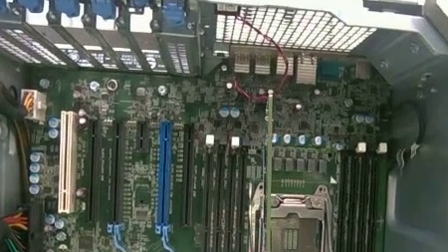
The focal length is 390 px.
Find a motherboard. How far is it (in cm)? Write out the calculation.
Location: (194, 197)
Endpoints: (44, 226), (382, 220)
Apparent size = √((382 − 44)² + (226 − 220)²) = 338 px
Real size ≈ 30.5 cm
Distance from the camera = focal length × real size ÷ apparent size = 390 × 30.5 ÷ 338 = 35.2 cm
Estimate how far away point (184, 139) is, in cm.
34.5
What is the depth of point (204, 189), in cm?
35.2
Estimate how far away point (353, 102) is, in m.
0.367
